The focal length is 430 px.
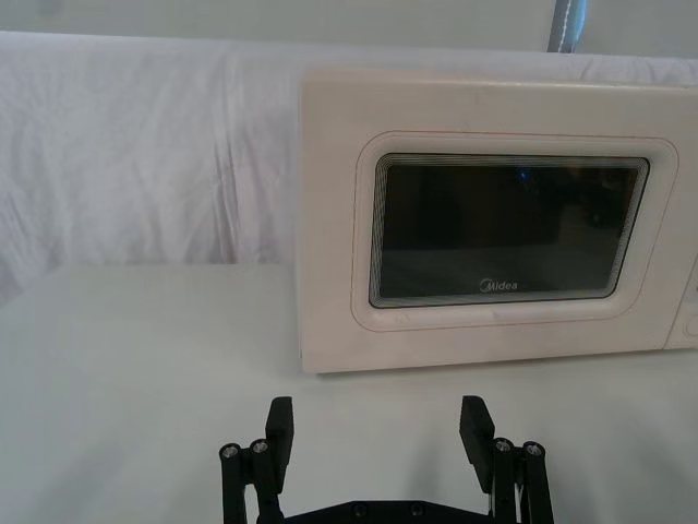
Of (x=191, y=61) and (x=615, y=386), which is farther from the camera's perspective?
(x=191, y=61)

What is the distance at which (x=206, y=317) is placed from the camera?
19.21 inches

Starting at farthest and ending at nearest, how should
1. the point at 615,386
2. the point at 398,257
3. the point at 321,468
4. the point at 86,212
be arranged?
the point at 86,212 > the point at 615,386 > the point at 398,257 > the point at 321,468

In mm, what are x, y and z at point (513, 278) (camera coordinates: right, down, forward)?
(137, 14, 367)

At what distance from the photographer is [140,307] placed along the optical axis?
502 millimetres

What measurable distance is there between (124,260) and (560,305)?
0.62m

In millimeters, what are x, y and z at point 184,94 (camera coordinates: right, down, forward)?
(-235, -236, 602)

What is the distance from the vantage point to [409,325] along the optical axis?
35.9 centimetres

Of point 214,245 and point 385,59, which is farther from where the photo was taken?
point 214,245

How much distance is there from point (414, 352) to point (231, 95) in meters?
0.45

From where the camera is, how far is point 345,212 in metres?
0.31

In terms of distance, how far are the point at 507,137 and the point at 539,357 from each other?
206mm

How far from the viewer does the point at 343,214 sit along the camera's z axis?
0.31 metres

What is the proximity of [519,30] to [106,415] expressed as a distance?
3.037 ft

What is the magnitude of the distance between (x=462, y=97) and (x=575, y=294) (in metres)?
0.21

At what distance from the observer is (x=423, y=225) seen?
0.33 meters

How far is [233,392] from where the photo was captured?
14.62 inches

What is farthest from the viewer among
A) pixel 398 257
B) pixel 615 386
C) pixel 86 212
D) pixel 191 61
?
pixel 86 212

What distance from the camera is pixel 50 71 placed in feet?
1.89

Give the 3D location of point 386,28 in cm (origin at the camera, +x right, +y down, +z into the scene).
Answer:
(6.6, -45.0, 82.6)

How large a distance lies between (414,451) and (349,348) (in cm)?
9.3

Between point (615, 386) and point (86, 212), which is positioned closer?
point (615, 386)

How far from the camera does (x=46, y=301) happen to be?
0.51m
